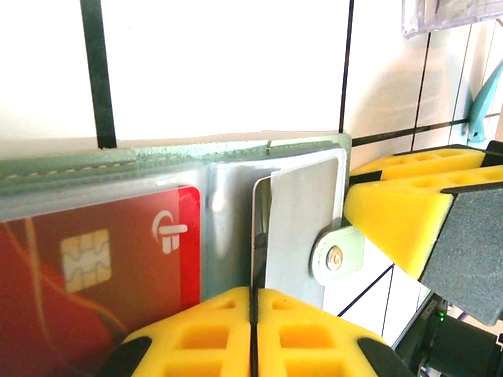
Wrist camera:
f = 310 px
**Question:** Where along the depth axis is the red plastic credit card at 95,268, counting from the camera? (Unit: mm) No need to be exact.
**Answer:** 59 millimetres from the camera.

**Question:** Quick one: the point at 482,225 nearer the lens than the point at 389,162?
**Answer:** Yep.

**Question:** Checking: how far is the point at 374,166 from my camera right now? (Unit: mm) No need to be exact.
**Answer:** Close to 153 millimetres.

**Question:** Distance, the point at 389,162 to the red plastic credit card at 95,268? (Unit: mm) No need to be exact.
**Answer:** Straight line: 142 millimetres.

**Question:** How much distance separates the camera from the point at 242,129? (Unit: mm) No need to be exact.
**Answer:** Depth: 93 millimetres.

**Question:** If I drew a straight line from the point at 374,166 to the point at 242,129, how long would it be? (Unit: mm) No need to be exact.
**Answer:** I'd say 87 millimetres.

